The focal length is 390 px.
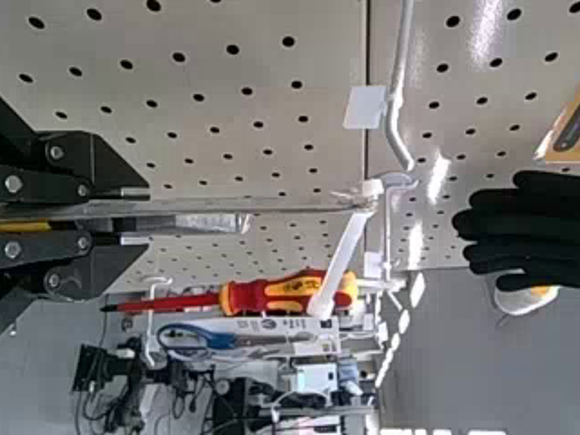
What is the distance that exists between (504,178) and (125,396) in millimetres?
2261

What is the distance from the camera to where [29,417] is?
68.25 inches

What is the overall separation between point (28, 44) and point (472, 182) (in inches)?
12.10

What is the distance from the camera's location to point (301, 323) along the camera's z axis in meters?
0.42

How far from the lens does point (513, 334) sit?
309.1cm

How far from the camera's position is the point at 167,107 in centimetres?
23.9

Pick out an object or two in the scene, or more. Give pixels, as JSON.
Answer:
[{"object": "thin package", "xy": [299, 211]}, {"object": "white hook", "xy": [345, 260]}]

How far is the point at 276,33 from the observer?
195 mm

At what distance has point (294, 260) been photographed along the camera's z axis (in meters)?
0.45

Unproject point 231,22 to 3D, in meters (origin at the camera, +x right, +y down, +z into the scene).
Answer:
(-0.028, -0.094, 0.190)

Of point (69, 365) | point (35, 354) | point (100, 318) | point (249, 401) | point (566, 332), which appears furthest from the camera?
point (249, 401)

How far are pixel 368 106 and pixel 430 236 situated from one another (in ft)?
0.96

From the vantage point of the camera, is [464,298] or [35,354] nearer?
[35,354]

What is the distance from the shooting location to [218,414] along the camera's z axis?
342.8 centimetres

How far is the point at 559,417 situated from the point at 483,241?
357.3 cm

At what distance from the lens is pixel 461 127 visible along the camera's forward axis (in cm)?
25.5

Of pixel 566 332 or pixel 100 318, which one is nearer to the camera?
pixel 100 318

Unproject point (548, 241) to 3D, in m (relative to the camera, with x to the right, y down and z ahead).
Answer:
(0.184, 0.018, 0.270)
